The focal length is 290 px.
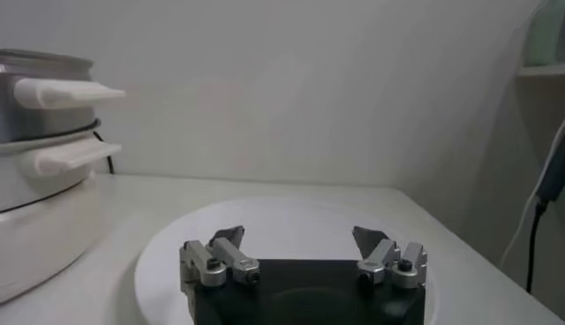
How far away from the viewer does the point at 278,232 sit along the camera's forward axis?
0.410 metres

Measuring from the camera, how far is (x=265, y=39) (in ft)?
1.810

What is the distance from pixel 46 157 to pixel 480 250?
87.6 cm

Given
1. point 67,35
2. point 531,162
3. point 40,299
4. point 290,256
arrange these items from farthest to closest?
1. point 531,162
2. point 67,35
3. point 290,256
4. point 40,299

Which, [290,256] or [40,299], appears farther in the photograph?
[290,256]

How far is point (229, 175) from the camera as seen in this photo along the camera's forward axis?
0.627 metres

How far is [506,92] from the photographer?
0.611m

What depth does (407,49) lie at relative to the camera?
571 millimetres

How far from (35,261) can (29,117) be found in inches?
5.31

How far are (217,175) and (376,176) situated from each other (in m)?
0.352

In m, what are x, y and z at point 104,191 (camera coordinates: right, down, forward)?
(-0.333, 0.050, 0.528)

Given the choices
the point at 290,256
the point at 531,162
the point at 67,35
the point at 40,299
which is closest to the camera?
the point at 40,299

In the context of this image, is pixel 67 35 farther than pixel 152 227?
Yes

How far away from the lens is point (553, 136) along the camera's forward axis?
65.0 centimetres

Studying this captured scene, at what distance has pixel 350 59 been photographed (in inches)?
22.48

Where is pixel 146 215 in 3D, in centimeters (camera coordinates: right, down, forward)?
(-21.7, 7.9, 44.6)

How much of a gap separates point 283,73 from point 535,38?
1.640ft

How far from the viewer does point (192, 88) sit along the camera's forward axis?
0.572m

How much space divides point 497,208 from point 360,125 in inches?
16.07

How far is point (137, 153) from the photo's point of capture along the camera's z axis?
60.2cm

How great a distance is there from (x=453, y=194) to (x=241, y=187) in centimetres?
49.1

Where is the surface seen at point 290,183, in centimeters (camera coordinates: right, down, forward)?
(1.1, 4.3, 63.9)

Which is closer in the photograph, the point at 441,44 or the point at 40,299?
the point at 40,299
